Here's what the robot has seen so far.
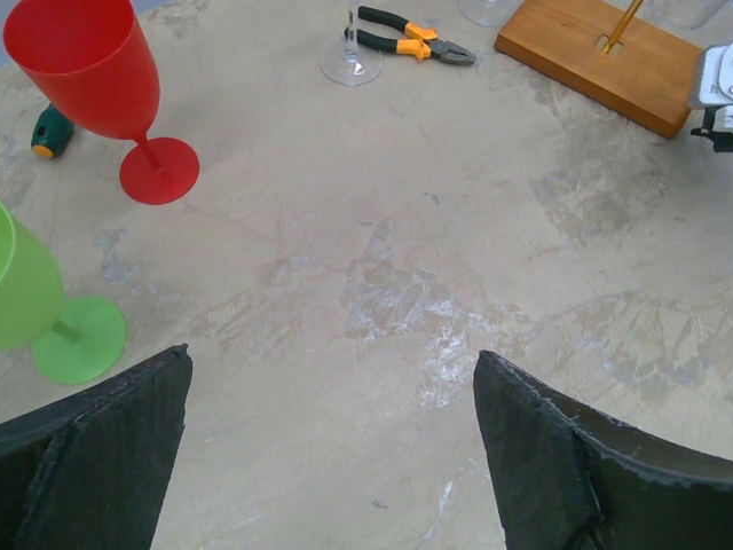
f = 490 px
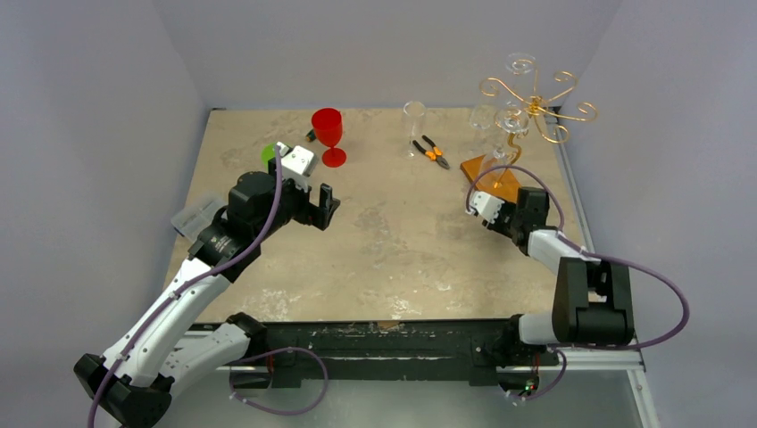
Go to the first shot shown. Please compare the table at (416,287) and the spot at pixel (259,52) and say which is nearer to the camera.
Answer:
the table at (416,287)
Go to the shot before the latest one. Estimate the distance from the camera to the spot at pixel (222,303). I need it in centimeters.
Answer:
41.8 cm
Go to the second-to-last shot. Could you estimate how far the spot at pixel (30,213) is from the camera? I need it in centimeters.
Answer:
44.0 cm
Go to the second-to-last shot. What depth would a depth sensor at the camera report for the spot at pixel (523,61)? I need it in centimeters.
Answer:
53.8 cm
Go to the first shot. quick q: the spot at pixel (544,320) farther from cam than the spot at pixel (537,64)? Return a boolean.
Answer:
false
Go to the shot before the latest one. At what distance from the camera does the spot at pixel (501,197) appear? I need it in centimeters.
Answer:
47.5 cm
